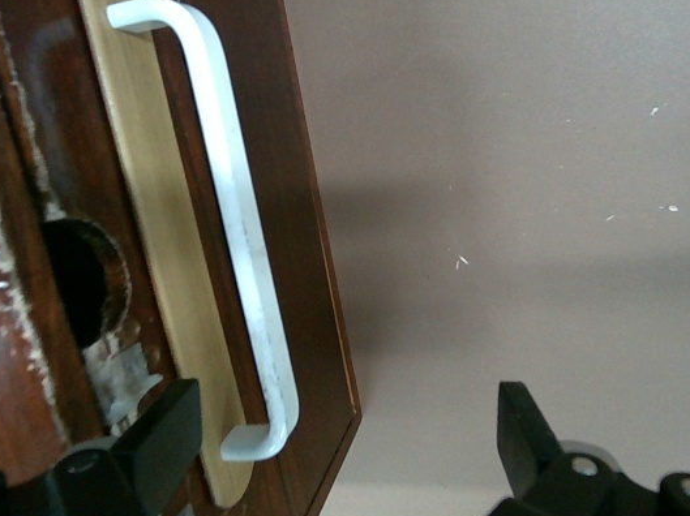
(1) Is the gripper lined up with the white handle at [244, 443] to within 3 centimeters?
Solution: no
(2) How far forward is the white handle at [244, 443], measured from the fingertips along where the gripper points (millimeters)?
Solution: 20 millimeters
